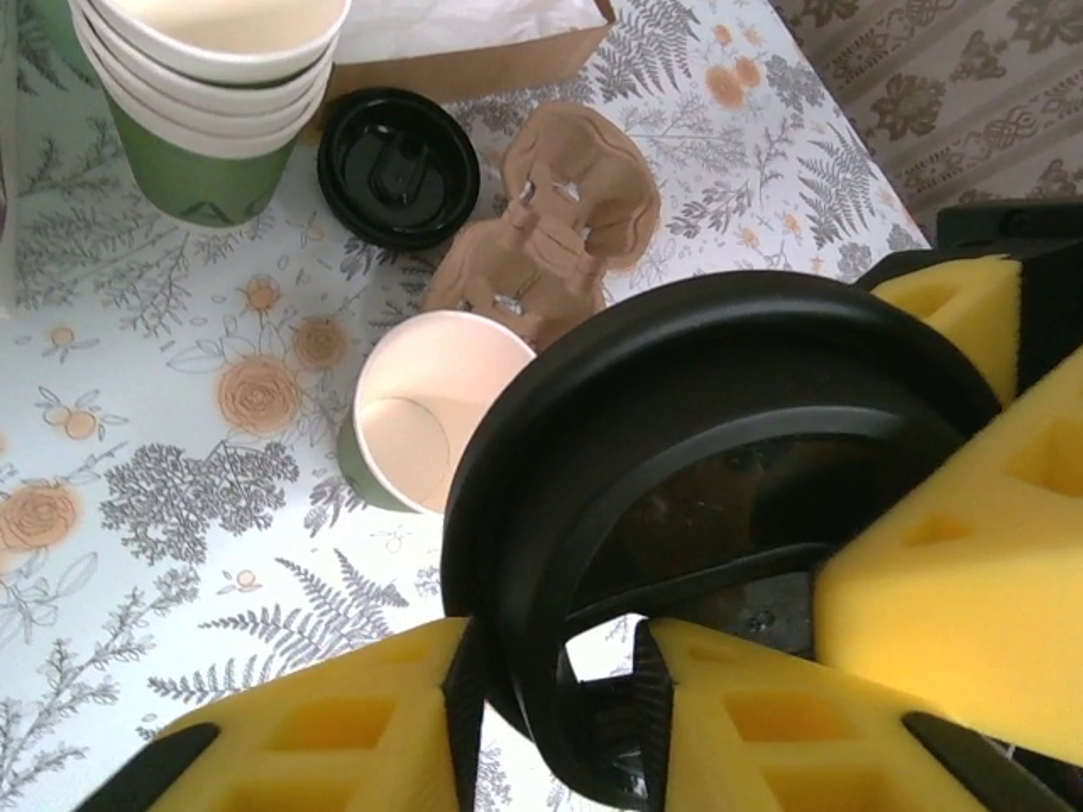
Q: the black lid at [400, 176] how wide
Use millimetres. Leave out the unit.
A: 88
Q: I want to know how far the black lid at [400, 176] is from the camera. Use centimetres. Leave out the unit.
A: 38.2
